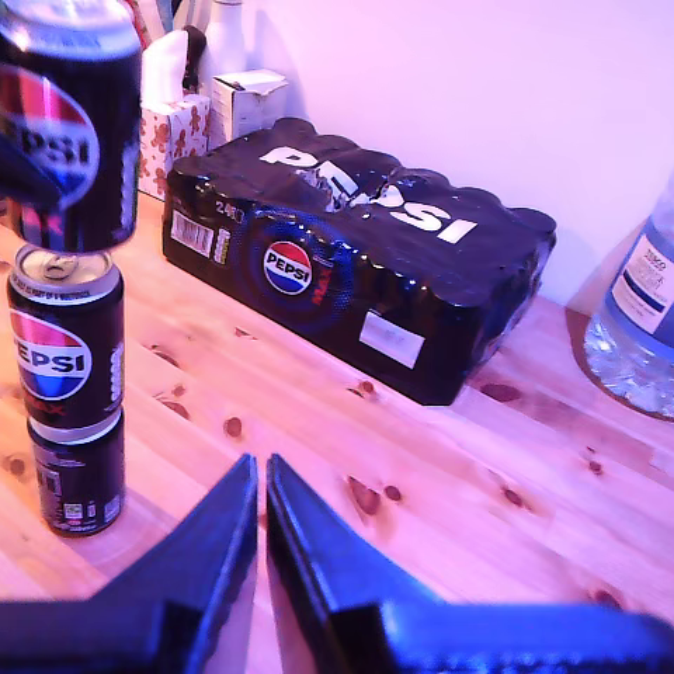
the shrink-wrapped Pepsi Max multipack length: 400 mm.
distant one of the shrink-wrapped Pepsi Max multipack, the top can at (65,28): The shrink-wrapped Pepsi Max multipack.
